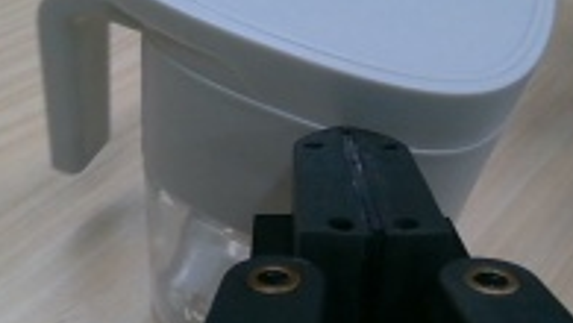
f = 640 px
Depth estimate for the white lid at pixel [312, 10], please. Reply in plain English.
The depth is 11.7cm.
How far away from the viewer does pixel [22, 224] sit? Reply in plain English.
20.8cm.
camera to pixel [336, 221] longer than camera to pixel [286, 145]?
No.
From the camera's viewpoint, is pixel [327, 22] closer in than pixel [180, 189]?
Yes.
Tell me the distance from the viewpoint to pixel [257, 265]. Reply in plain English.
7.7cm or so.
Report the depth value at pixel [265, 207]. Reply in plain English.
Looks like 14.1cm.
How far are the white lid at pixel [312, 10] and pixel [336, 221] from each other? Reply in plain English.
Roughly 4.9cm.
